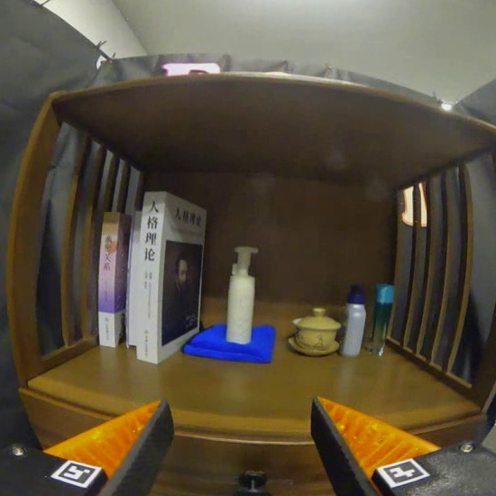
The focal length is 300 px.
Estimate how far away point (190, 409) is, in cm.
28.1
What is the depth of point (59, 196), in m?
0.817
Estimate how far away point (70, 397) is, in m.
0.260
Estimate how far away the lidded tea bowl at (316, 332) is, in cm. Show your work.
Real size ≈ 7.4 cm
Edge pixels: (293, 331), (338, 333)
Apparent size = sqrt((338 - 293)^2 + (333 - 331)^2) = 45 px
Distance = focal length * real size / apparent size = 300 * 7.4 / 45 = 49.3 cm
